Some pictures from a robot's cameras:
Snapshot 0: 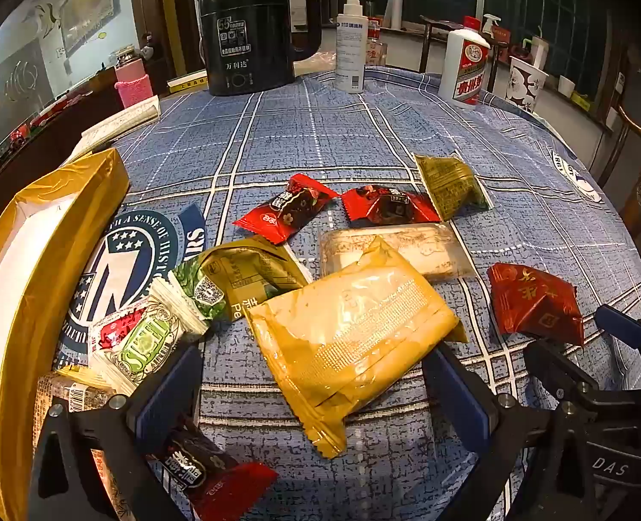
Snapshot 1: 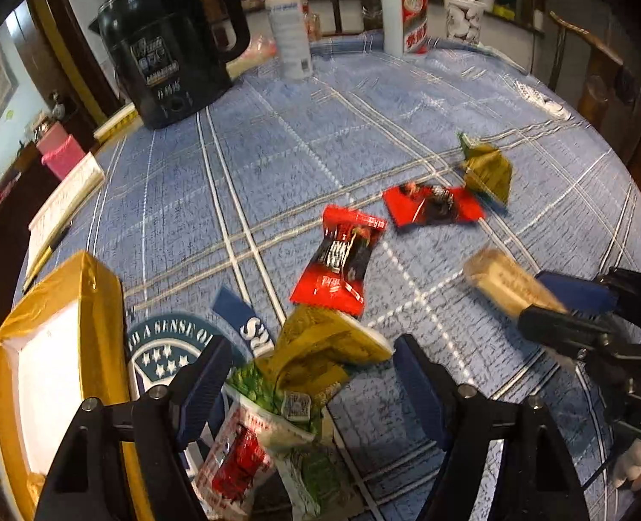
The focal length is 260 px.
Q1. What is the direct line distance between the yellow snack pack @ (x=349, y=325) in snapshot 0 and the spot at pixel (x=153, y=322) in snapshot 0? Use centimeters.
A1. 7.9 cm.

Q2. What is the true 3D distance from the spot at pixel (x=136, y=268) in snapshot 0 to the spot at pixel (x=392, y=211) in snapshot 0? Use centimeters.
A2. 16.5 cm.

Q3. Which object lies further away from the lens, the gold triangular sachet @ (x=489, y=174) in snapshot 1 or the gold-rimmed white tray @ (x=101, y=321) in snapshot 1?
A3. The gold triangular sachet.

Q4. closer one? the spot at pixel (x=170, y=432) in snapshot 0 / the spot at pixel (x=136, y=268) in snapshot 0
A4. The spot at pixel (x=170, y=432) in snapshot 0.

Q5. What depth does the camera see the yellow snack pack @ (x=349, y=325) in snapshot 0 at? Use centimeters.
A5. 9.2 cm.

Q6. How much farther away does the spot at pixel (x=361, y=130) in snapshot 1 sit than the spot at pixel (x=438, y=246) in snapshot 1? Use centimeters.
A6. 6.8 cm.

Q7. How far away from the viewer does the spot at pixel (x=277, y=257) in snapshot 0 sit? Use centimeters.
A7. 12.0 cm.

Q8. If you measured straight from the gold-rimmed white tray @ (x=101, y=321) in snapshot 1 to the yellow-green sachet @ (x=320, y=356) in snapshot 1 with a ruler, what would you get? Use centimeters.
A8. 13.6 cm.

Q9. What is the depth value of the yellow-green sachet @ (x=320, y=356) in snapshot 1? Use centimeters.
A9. 10.3 cm.

